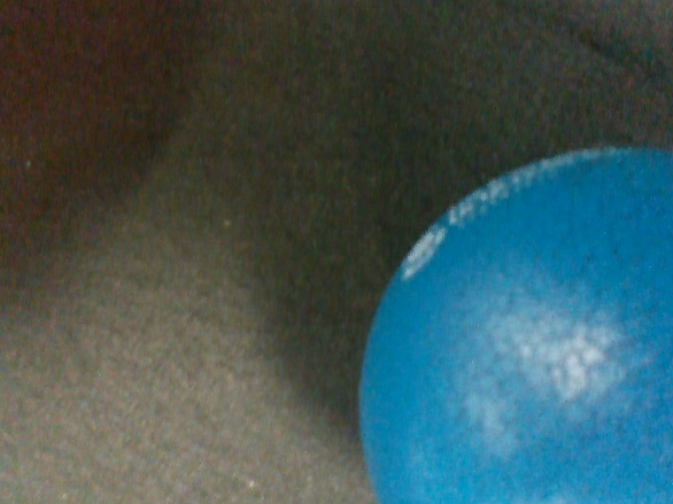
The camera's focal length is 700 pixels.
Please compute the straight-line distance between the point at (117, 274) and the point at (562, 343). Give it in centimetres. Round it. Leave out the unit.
8

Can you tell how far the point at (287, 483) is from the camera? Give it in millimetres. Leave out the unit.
120

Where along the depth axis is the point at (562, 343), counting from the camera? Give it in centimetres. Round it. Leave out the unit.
6

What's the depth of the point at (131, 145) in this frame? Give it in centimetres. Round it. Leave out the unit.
12

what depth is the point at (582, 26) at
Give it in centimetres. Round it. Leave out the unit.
12

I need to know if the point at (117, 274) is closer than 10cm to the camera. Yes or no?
no

